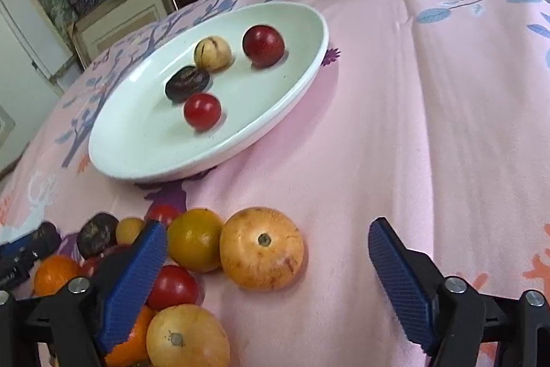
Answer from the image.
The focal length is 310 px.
Poking the white oval plate located at (x=147, y=145) so it moves toward the image's vertical centre line: left or right side? Answer: Left
After exchanging the two side halves of this picture, would the right half contain the part of the white oval plate located at (x=147, y=145)? Answer: Yes
